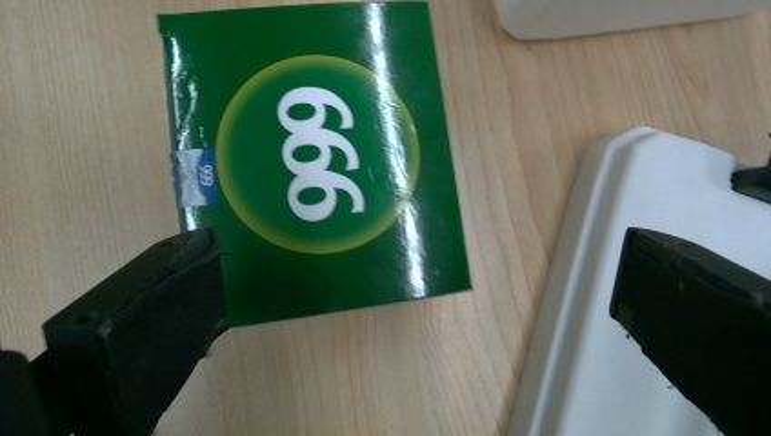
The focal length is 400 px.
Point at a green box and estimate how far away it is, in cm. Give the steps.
Pixel: (311, 158)
Edges: (175, 174), (447, 133)
Apparent size = sqrt((447 - 175)**2 + (174 - 133)**2) = 275 px
Real size ~ 7.4 cm
Distance = focal length * real size / apparent size = 400 * 7.4 / 275 = 10.8 cm
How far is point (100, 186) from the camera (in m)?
0.169
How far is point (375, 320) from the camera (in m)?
0.179
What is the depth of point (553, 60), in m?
0.201
